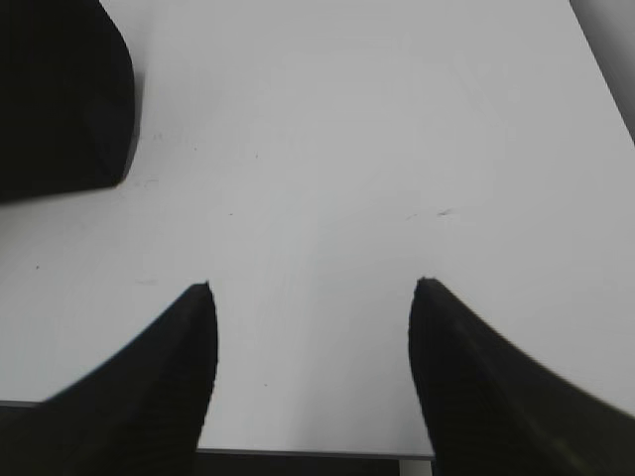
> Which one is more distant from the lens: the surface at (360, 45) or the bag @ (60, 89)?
the surface at (360, 45)
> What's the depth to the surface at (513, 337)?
0.332 m
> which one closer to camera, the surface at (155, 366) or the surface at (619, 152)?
the surface at (155, 366)
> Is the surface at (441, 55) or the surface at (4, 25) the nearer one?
the surface at (4, 25)
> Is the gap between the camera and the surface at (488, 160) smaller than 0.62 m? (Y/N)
Y
